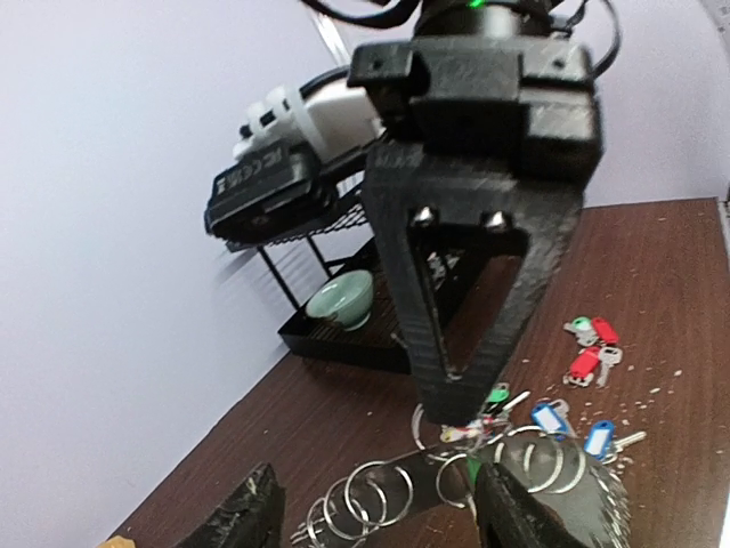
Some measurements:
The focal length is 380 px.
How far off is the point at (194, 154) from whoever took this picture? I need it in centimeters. 59.9 cm
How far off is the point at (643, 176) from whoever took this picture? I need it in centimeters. 55.0 cm
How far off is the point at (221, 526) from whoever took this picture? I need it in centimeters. 6.0 cm
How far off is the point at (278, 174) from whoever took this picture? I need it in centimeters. 13.0 cm
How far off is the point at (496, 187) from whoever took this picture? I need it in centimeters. 10.1 cm
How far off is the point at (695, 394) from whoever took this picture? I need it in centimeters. 26.6 cm
